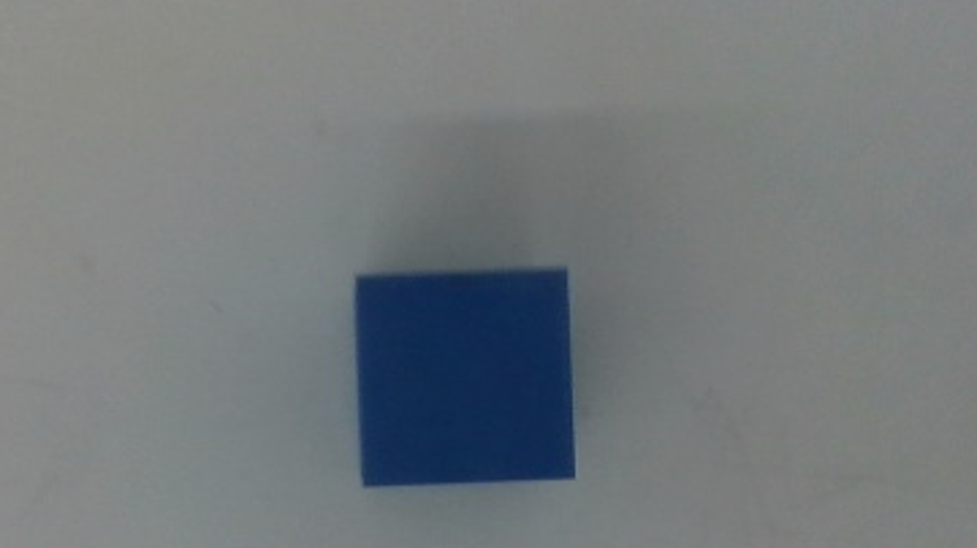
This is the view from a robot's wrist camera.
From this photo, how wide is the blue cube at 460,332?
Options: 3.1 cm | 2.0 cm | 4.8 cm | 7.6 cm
4.8 cm
